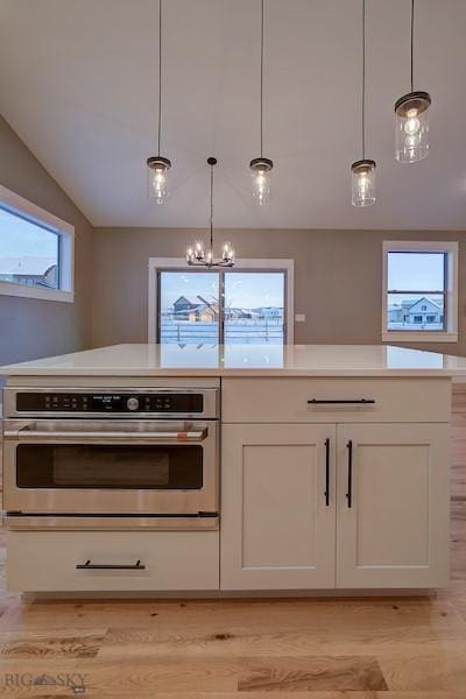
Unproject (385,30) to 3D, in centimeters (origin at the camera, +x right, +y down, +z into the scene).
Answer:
(118, -248, 301)

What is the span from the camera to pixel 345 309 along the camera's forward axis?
599 centimetres

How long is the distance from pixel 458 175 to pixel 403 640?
514 centimetres

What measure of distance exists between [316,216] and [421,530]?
4.99m

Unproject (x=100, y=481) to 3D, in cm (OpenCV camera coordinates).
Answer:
(-45, 45, 130)

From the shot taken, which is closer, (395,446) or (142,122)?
(395,446)

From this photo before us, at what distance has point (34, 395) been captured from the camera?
1.27 m

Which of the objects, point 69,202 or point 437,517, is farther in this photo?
point 69,202

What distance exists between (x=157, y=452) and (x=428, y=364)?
3.31ft

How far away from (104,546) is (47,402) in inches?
21.0

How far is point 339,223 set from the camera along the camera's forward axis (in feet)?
18.8

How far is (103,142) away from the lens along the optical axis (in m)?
4.22

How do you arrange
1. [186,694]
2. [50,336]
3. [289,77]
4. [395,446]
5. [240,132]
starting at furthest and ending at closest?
[50,336] → [240,132] → [289,77] → [395,446] → [186,694]

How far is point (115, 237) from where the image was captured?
5902 mm

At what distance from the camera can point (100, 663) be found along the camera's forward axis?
1.17 meters

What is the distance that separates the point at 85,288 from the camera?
18.9 feet

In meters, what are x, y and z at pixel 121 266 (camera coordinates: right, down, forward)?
(-1.71, -1.28, 5.94)

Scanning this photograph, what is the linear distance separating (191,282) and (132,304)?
3.23ft

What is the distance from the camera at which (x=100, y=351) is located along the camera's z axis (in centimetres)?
194

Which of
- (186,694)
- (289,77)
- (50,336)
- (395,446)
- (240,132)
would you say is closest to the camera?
(186,694)

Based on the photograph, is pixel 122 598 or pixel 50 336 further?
pixel 50 336

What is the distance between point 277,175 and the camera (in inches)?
188

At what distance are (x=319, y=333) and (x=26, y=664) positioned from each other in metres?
5.36
